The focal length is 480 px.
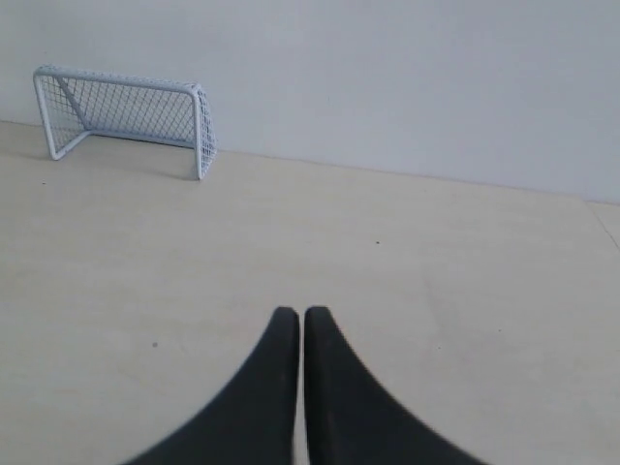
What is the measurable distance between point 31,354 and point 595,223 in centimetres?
65.3

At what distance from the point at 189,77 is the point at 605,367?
1.854ft

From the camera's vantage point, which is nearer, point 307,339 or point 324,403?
point 324,403

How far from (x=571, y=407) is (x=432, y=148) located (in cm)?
36.1

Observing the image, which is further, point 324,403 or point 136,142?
point 136,142

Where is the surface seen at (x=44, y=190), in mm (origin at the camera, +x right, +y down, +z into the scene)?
(-314, -26, 573)

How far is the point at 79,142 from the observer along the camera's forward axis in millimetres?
671

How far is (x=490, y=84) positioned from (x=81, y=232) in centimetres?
50.6

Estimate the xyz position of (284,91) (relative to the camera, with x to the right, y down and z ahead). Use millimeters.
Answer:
(-32, -159, 628)

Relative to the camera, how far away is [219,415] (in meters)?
0.071

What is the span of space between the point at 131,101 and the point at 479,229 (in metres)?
0.485

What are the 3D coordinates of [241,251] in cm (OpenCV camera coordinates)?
(-7.2, 4.2, 51.6)

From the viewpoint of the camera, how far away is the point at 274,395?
0.076 meters

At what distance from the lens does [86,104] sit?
2.153 ft

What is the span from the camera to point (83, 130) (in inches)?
26.93

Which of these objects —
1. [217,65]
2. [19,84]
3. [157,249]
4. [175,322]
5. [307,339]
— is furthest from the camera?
[19,84]

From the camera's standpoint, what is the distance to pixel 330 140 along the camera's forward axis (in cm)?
66.4

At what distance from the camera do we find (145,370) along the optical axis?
1.270 feet

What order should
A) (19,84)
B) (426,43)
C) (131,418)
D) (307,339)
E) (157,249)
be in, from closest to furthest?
1. (307,339)
2. (131,418)
3. (157,249)
4. (426,43)
5. (19,84)

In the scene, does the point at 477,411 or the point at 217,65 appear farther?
the point at 217,65

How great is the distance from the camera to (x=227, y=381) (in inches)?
15.18

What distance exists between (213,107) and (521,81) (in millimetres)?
395

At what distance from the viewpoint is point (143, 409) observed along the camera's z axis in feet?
1.181
